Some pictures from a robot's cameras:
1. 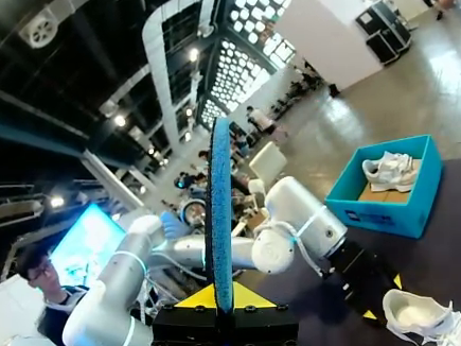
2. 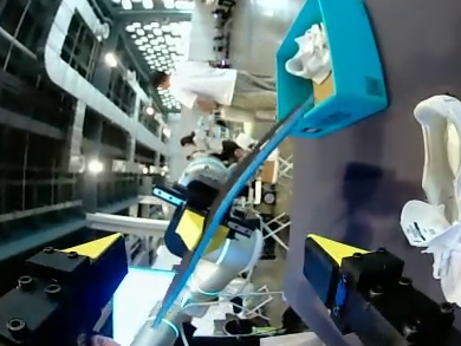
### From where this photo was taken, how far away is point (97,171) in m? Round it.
6.7

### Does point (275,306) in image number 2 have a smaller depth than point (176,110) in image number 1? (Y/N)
Y

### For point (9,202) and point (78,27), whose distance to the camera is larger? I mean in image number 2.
point (78,27)

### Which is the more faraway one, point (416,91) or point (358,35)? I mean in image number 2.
point (358,35)

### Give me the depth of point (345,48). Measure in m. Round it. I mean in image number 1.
4.5

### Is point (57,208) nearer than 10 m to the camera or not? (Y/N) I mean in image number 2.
Y

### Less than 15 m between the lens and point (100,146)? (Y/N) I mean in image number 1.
Y

